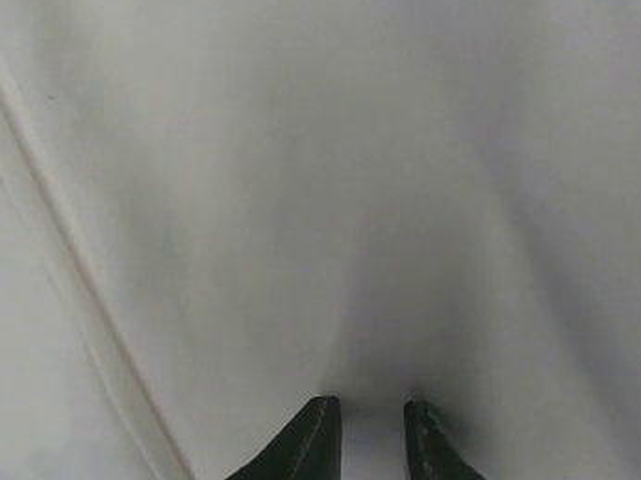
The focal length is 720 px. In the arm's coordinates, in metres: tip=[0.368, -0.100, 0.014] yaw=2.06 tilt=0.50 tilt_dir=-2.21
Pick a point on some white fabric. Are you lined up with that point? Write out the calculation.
White fabric: pixel (339, 119)
Spot straight below the gripper: (377, 402)
Gap right in the image ≈ -0.007 m
Gap up in the image ≈ 0.058 m
Image right, in the arm's axes = (cos(yaw), sin(yaw)) = (cos(2.06), sin(2.06)) = (-0.470, 0.883)
Image up, in the arm's axes = (-sin(yaw), cos(yaw)) = (-0.883, -0.470)
Move = gap right · image right + gap up · image up = -0.007 · (-0.470, 0.883) + 0.058 · (-0.883, -0.470) = (-0.048, -0.033) m
New position = tip + move = (0.368, -0.100) + (-0.048, -0.033) = (0.320, -0.133) m
Distance to move = √((-0.048)² + (-0.033)²) = 0.058 m
Lined up (within 0.02 m)? 0.058 ≥ 0.02, so no
